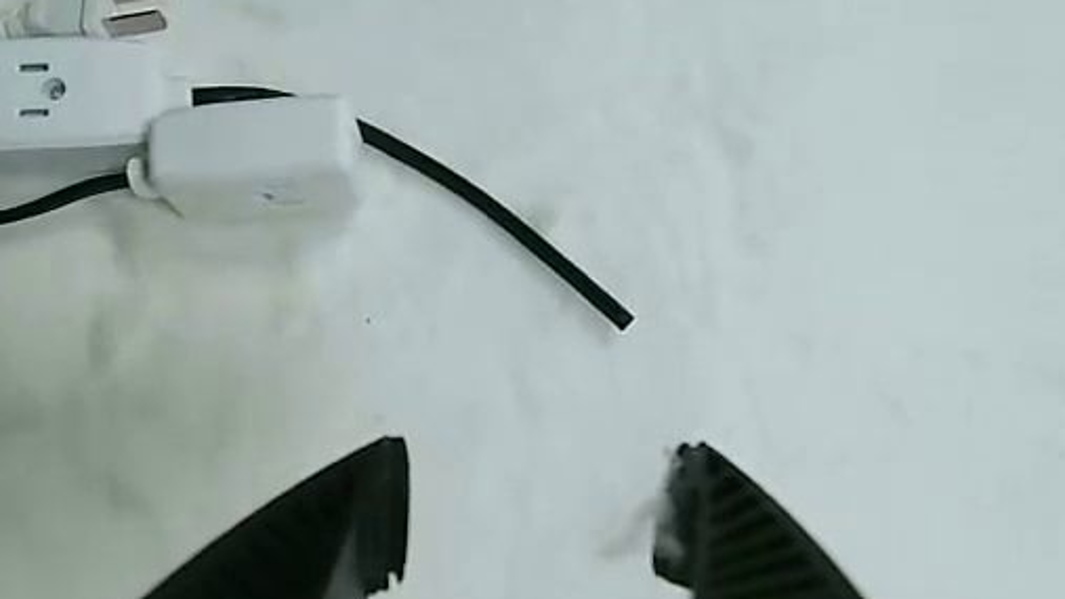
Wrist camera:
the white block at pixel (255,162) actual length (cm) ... 5.8
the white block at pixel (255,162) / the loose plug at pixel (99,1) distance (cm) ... 6.0
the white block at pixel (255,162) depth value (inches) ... 8.6
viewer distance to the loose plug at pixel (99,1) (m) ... 0.233
